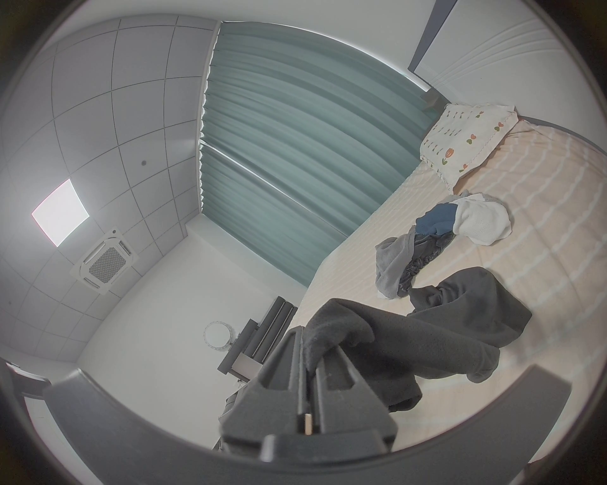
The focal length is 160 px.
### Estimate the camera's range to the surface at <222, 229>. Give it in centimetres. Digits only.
323.0

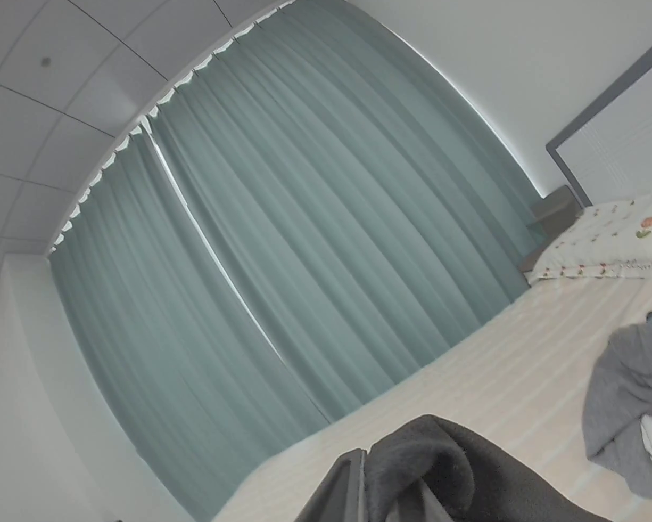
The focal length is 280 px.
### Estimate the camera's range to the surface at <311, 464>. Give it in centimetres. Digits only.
78.7

